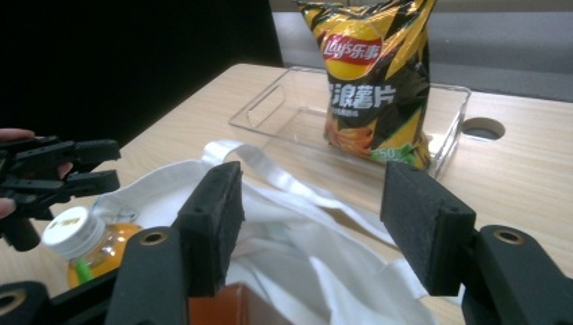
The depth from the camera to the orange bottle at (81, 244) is 0.18 m.
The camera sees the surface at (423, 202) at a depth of 0.08 m.
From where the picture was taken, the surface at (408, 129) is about 0.31 m away.
